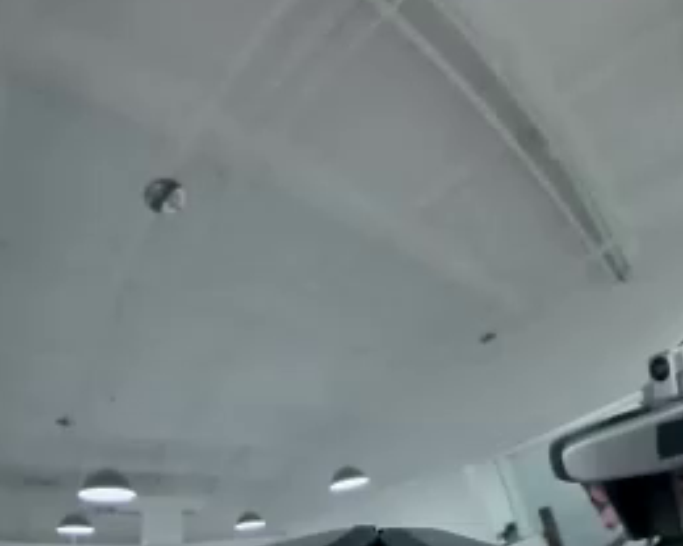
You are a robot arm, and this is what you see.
When you look at this picture and think about how far things are from the camera, which would you say is nearer, the spot at (453, 250) or the spot at (361, 208)?
Answer: The spot at (361, 208).
Which of these is closer to the viewer: the spot at (14, 360) or the spot at (492, 318)?
Answer: The spot at (14, 360).
checking depth order, the spot at (101, 156) or the spot at (621, 397) nearer the camera?
Answer: The spot at (101, 156).
What's the 3D distance the spot at (621, 397) to the spot at (319, 290), in m?
Answer: Roughly 4.01 meters.
Estimate, in the real 3D scene, the distance from the spot at (101, 156) to the spot at (361, 208). Use m.
Answer: Roughly 1.93 meters.
Estimate how far from the lens the spot at (319, 290) is. Use m.
Answer: Roughly 3.90 meters.
